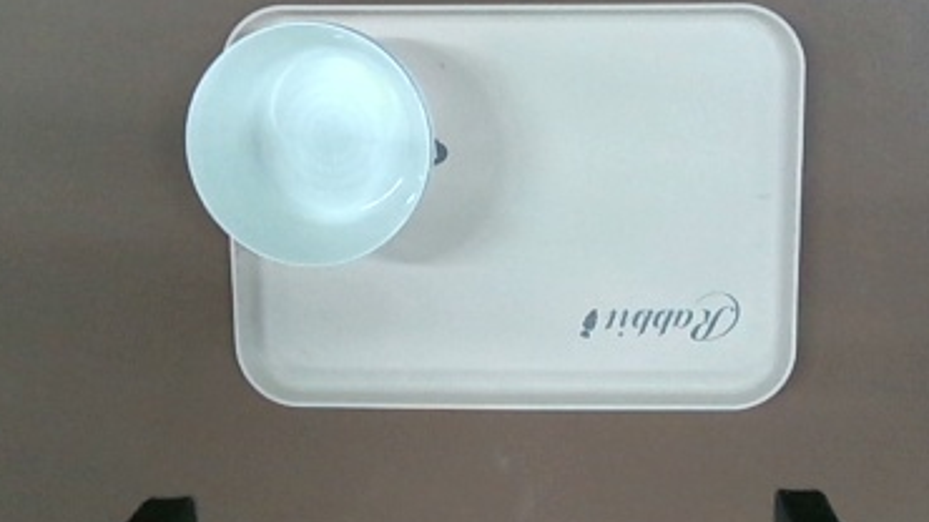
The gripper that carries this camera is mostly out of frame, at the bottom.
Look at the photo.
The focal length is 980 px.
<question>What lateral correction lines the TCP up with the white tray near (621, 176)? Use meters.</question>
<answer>right 0.046</answer>
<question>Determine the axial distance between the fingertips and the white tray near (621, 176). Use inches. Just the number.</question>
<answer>14.1</answer>
